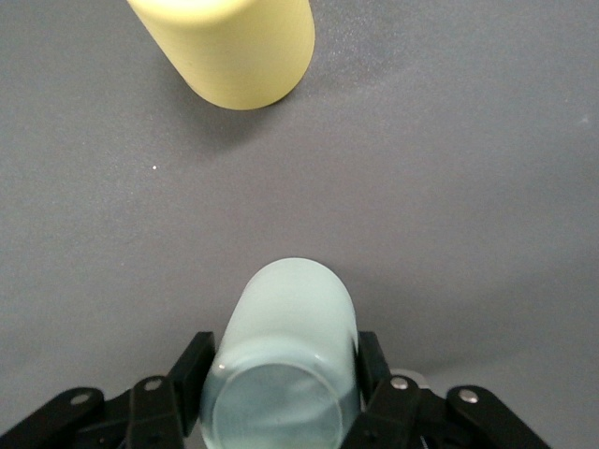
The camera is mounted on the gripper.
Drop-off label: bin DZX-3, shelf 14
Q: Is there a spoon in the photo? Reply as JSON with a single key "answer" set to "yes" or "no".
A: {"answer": "no"}
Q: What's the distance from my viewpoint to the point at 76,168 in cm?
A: 20.0
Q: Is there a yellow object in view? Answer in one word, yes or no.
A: Yes
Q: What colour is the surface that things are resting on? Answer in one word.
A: Gray
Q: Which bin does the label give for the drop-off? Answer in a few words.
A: Bin DZX-3
